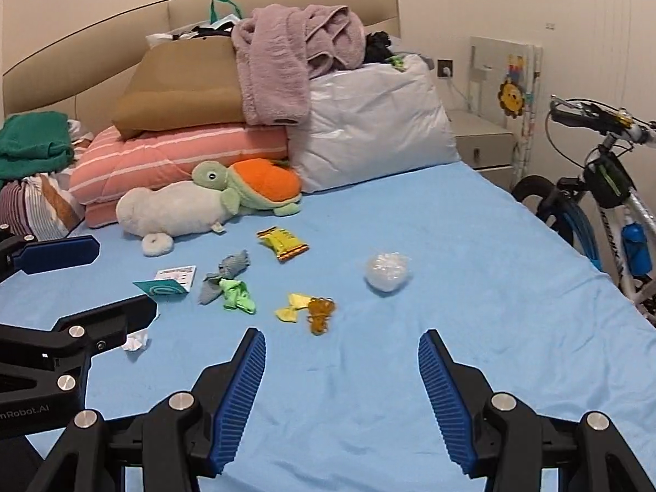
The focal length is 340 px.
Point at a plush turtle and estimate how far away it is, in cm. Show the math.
Location: (258, 184)
Edge pixels: (198, 184), (301, 188)
Size in pixels = sqrt((301 - 198)**2 + (188 - 184)**2) = 103 px
Real size ~ 24.3 cm
Distance = focal length * real size / size in pixels = 340 * 24.3 / 103 = 80.2 cm
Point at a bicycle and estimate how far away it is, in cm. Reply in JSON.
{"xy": [563, 212], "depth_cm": 89.2}
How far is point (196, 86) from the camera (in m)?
0.722
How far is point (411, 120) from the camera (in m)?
0.838
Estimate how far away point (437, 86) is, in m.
1.492
